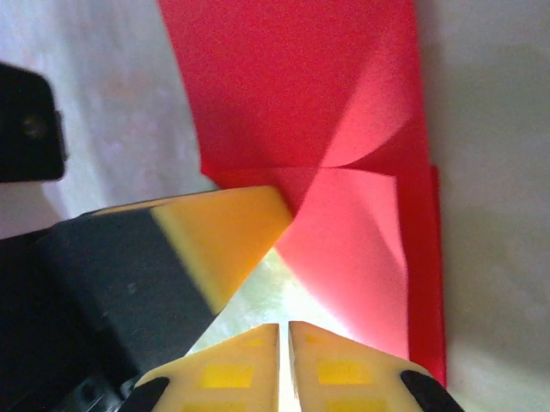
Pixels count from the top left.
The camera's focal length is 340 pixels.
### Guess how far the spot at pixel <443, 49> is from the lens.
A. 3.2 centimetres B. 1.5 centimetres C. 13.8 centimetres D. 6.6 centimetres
D. 6.6 centimetres

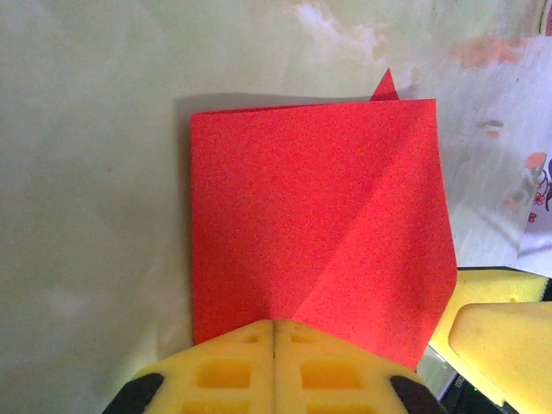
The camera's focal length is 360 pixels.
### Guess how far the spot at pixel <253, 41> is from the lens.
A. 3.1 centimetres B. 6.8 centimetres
B. 6.8 centimetres

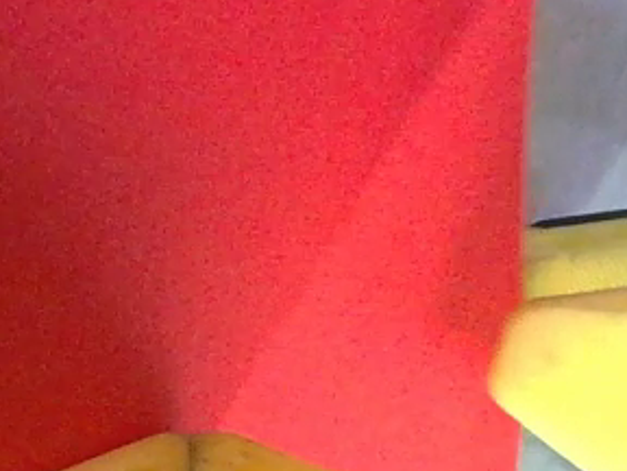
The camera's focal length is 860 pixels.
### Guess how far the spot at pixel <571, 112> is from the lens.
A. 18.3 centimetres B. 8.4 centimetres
A. 18.3 centimetres

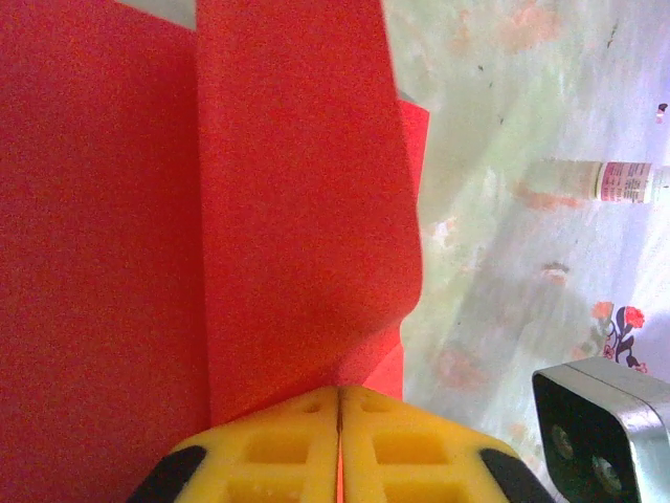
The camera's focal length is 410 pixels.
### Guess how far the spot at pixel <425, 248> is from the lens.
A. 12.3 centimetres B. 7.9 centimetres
A. 12.3 centimetres

